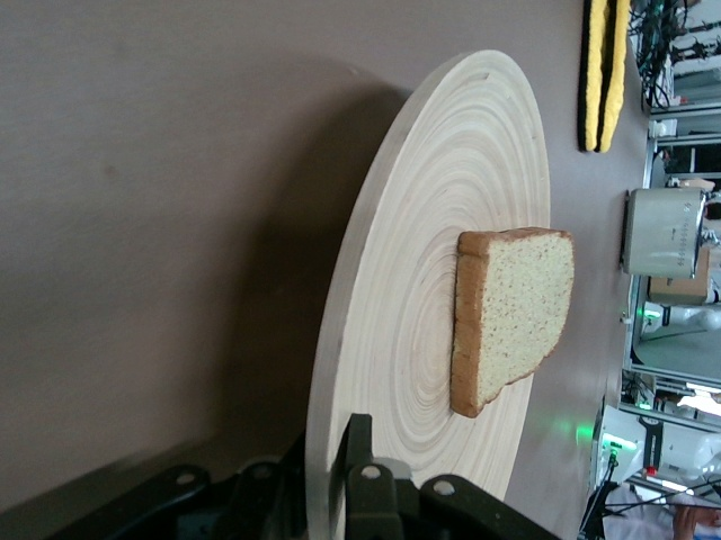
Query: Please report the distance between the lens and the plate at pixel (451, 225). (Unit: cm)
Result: 23.5
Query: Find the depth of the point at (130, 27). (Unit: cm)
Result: 11.3
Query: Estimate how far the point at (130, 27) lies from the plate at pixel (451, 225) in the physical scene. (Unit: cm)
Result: 16.7
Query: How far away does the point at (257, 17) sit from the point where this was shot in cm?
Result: 14.5
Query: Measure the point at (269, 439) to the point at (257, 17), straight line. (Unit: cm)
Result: 15.3
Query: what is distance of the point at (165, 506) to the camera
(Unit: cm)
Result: 10.1
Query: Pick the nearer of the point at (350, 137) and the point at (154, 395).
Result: point at (154, 395)
